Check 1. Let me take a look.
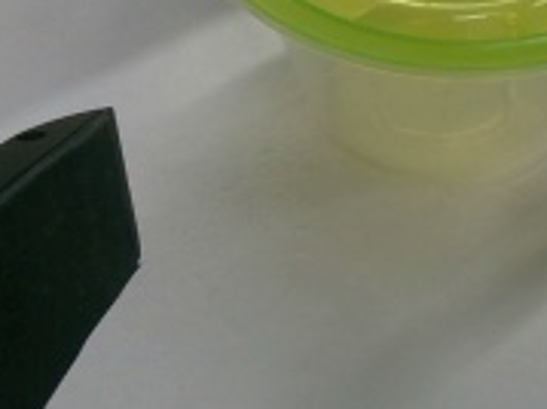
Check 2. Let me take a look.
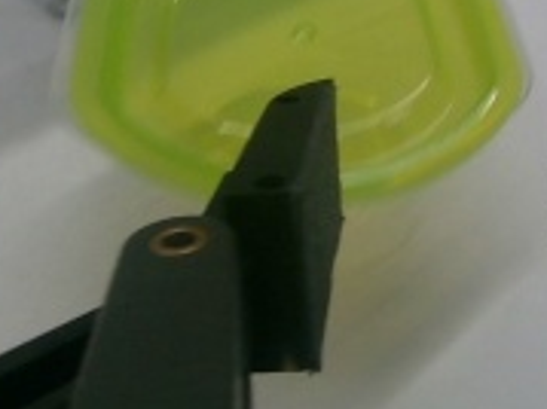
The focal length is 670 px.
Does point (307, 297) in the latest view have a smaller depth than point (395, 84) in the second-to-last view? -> Yes
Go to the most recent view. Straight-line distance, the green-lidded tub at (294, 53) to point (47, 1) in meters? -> 0.113 m
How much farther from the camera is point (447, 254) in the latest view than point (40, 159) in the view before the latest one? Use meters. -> 0.112 m
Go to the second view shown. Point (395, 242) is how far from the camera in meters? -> 0.197 m
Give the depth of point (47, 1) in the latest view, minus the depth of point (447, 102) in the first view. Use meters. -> 0.063 m
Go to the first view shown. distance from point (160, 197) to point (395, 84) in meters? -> 0.073 m
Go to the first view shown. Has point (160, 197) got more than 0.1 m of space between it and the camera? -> Yes
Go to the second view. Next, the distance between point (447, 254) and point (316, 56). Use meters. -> 0.070 m
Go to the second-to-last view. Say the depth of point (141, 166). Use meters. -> 0.190 m
